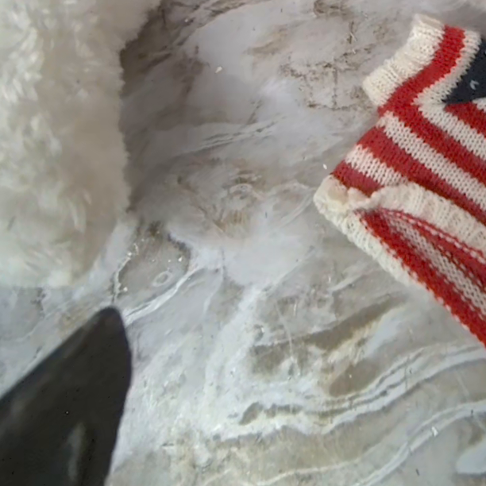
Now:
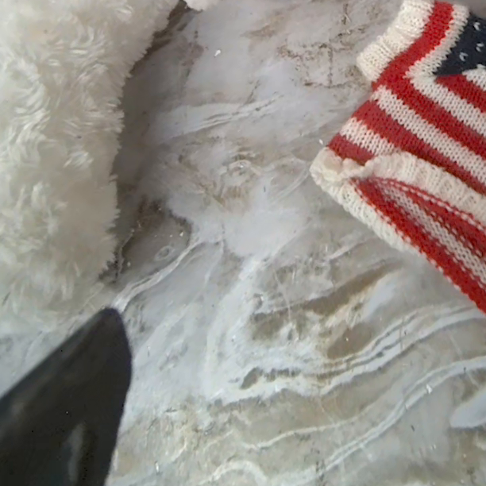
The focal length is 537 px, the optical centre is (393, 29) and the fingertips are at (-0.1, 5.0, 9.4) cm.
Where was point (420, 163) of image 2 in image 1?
[427, 195]
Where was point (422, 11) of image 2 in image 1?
[432, 38]
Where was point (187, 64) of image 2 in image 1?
[186, 81]
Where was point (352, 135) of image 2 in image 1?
[358, 163]
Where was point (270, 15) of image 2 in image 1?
[273, 31]
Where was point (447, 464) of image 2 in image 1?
out of view
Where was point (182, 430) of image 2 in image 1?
[179, 466]
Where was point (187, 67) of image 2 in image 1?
[187, 83]
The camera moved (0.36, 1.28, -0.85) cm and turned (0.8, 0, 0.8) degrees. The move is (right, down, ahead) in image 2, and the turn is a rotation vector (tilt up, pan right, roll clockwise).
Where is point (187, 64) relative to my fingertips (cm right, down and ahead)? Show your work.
Match in image 1: (186, 81)
Lens distortion: small
Without the rotation = (186, 81) rotated by (-0.8, 0, -0.8) degrees = (186, 91)
Disparity in y = 91 - 64 = 27 px
Pixels from centre = 91 - 29 = 62 px
Depth = (focal length * move down - pixels from centre * move ahead) / disparity = (537 * 1.28 - 62 * (-0.85)) / 27 = (687.36 - (-52.7)) / 27 = 740.06 / 27 = 27.4 cm
Right of the camera = (x - centre x) * depth / focal length = (187 - 393) * 27.4 / 537 = -10.5 cm
Down from the camera = (y - centre y) * depth / focal length = (64 - 29) * 27.4 / 537 = 1.8 cm
From the fingertips = (right, down, depth) - fingertips = (-10.5, 1.8, 27.4) - (-0.1, 5.0, 9.4) = (-10.4, -3.2, 18.0) cm
Between the fingers? no
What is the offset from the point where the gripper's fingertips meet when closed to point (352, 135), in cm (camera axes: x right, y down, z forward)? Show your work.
Match in image 1: (358, 163)
Lens distortion: small
Without the rotation = (358, 163) rotated by (-0.8, 0, -0.8) degrees = (360, 171)
Disparity in y = 171 - 135 = 36 px
Pixels from centre = 171 - 29 = 142 px
Depth = (focal length * move down - pixels from centre * move ahead) / disparity = (537 * 1.28 - 142 * (-0.85)) / 36 = (687.36 - (-120.7)) / 36 = 808.06 / 36 = 22.4 cm
Right of the camera ≈ -1.7 cm
Down from the camera ≈ 4.1 cm
From the fingertips = (right, down, depth) - fingertips = (-1.7, 4.1, 22.4) - (-0.1, 5.0, 9.4) = (-1.6, -0.9, 13.0) cm
Between the fingers? no
